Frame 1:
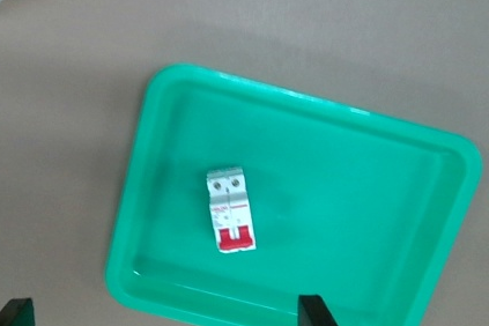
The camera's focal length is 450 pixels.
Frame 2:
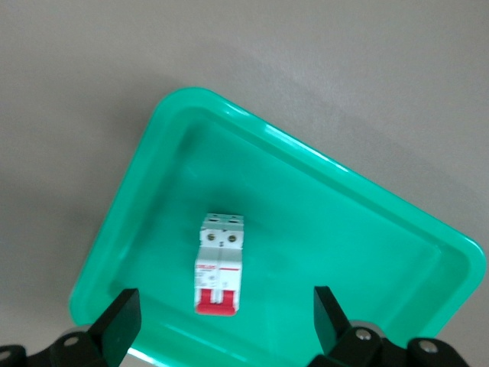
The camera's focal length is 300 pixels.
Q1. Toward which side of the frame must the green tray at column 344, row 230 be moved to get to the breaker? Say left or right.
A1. left

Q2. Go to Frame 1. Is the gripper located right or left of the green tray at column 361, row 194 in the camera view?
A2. left

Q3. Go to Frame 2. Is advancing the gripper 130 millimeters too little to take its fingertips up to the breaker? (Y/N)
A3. N

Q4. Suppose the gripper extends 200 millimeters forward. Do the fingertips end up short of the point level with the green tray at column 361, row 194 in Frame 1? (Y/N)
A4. Y

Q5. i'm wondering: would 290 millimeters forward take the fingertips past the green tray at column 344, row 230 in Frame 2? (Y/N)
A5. Y

